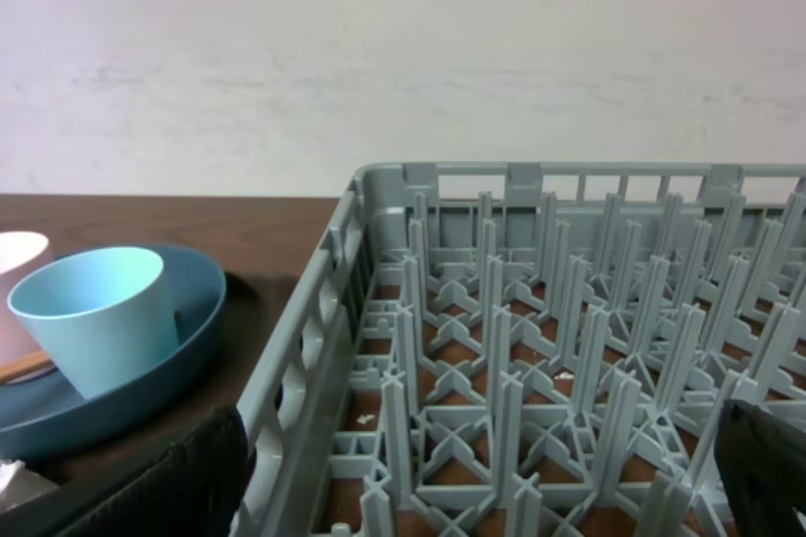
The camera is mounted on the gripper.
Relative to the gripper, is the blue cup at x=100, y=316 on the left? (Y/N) Y
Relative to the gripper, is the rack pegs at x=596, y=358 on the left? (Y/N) N
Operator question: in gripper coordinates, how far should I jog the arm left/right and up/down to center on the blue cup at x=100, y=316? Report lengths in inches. 8.0 inches to the left / 2.5 inches down
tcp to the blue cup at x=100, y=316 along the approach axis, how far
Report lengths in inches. approximately 6.1 inches
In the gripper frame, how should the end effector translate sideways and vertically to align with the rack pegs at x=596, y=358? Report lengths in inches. 2.8 inches to the right / 3.7 inches down
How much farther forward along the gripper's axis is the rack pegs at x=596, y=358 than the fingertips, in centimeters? approximately 16.0 centimeters
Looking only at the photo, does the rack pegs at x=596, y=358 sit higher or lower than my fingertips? higher
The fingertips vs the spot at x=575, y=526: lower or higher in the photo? higher
